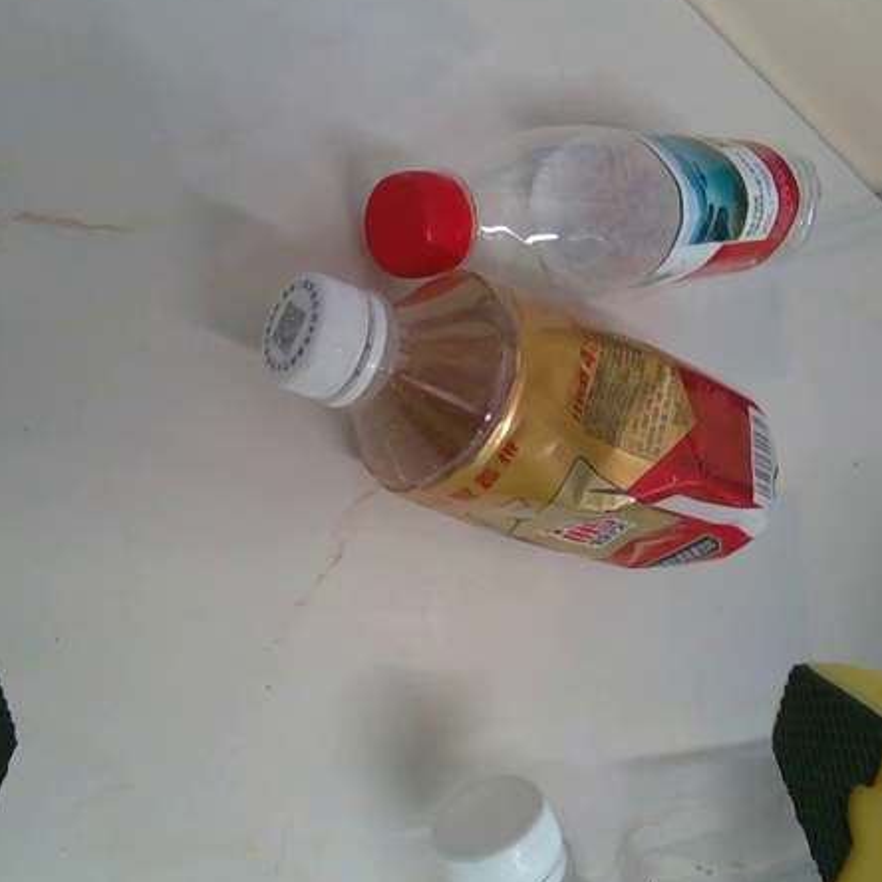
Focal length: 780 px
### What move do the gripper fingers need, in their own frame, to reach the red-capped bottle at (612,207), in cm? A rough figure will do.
Move the gripper 7 centimeters right, 2 centimeters up and 19 centimeters forward.

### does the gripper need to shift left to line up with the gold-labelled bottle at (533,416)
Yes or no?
No.

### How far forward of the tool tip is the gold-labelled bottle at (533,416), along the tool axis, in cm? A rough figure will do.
Something like 11 centimeters.

